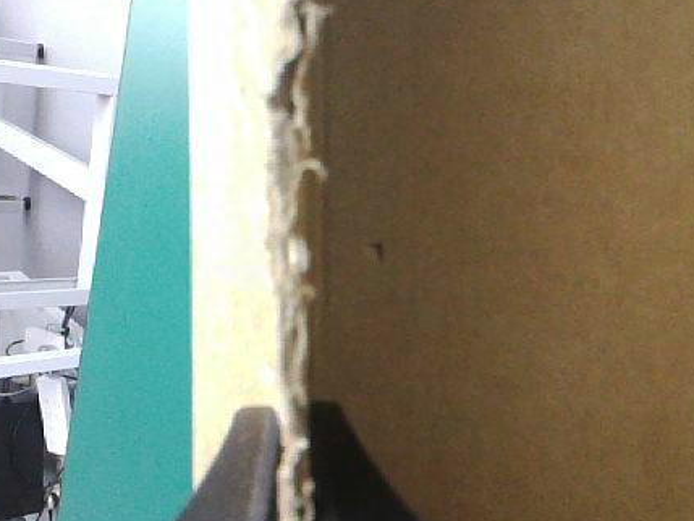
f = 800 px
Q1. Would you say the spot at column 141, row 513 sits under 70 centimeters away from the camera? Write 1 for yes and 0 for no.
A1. 1

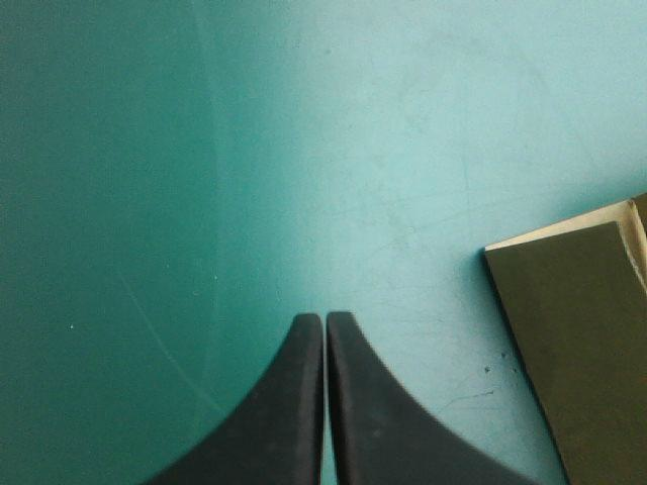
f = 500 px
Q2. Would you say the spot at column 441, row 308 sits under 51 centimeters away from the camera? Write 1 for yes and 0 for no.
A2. 1

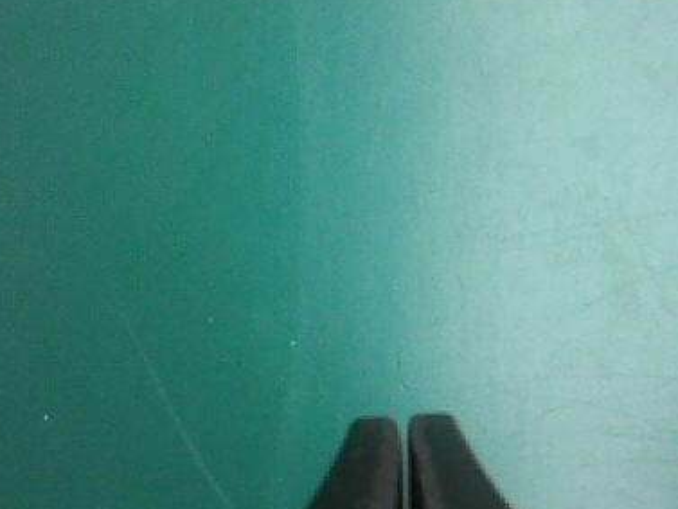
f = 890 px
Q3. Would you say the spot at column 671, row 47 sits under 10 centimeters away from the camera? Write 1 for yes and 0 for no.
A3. 0

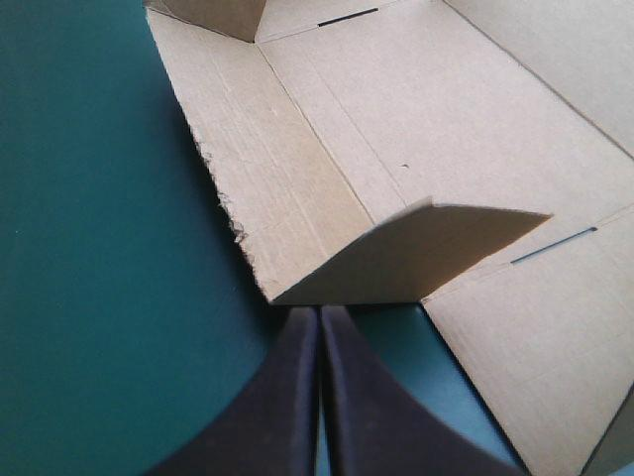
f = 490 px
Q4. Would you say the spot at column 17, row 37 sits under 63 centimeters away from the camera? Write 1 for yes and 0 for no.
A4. 1

